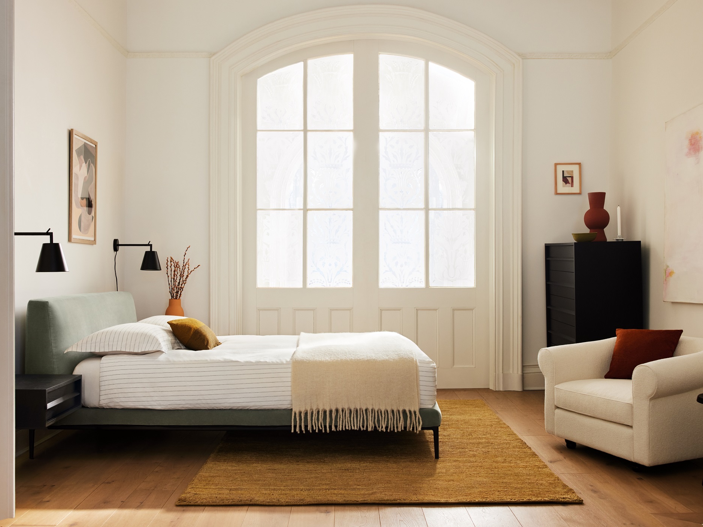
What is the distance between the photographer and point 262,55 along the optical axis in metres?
4.61

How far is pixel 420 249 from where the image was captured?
4693mm

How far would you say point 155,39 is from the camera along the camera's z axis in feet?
15.1

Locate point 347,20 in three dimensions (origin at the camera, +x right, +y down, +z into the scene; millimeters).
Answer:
(-34, -2038, 4576)

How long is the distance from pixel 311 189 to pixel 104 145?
164 cm

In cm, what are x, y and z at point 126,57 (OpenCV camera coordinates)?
(-188, -172, 458)

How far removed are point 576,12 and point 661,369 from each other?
11.0ft

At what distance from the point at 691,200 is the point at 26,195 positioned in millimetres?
4026

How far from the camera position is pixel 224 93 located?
15.0 ft

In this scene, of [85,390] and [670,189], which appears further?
[670,189]

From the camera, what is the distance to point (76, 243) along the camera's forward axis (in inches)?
149

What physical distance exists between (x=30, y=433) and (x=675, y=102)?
14.5 ft

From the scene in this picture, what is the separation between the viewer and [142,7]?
4599mm

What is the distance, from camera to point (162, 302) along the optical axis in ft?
15.0

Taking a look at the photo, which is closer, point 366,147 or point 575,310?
point 575,310

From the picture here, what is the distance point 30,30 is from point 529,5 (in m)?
3.76

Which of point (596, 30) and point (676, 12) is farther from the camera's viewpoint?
point (596, 30)

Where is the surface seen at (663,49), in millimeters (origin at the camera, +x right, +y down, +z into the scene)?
(2186, -1499, 3801)

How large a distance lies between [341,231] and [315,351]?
1.81m

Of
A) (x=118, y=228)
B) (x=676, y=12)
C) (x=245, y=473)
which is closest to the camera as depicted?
(x=245, y=473)

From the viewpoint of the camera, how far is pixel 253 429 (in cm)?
291

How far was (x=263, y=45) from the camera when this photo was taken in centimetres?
458

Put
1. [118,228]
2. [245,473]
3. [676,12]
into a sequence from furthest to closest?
[118,228] → [676,12] → [245,473]
